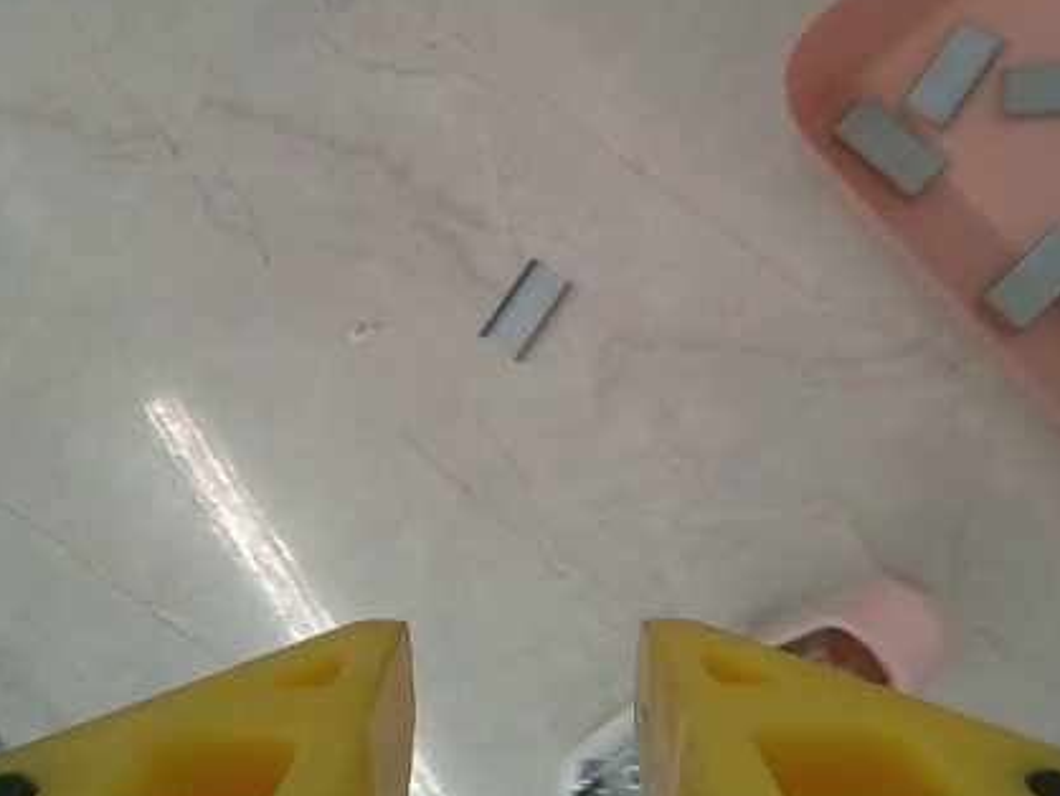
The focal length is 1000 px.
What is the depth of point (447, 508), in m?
0.275
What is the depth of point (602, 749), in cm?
24.7
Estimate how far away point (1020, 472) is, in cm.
24.2
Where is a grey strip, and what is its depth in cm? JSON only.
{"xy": [969, 49], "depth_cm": 25.5}
